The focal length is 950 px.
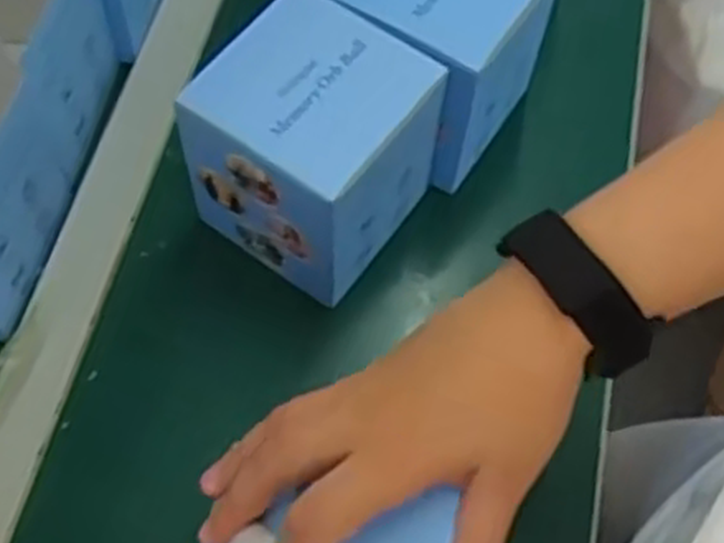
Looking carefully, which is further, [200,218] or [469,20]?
[200,218]

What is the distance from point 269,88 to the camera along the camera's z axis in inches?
19.02

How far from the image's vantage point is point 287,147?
0.47 m

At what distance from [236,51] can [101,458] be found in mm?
261

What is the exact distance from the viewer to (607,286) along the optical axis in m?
0.34

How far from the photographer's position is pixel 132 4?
61.7 centimetres

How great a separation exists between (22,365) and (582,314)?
1.052ft

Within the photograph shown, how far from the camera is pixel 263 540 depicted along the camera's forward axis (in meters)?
0.37

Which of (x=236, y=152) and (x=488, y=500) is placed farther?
(x=236, y=152)

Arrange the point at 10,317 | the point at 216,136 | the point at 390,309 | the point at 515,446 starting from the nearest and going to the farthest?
the point at 515,446, the point at 216,136, the point at 10,317, the point at 390,309

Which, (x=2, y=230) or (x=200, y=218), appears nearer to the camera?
(x=2, y=230)

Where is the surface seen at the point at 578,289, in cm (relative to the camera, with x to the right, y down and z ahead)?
(7.7, 0.6, 33.7)

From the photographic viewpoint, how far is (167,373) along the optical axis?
60.4 cm

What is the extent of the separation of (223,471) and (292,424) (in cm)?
4.5

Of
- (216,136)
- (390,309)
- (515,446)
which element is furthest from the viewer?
(390,309)

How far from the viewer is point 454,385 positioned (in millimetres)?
349

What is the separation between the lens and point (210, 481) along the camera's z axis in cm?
38.8

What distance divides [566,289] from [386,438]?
0.277 feet

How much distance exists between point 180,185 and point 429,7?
18.5 cm

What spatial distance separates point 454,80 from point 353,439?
0.766 ft

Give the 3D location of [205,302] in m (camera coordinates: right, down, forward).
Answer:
(-0.100, 0.020, 0.607)

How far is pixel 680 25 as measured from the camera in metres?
1.02

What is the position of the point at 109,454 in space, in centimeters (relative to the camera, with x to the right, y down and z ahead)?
(-15.5, 11.2, 58.4)
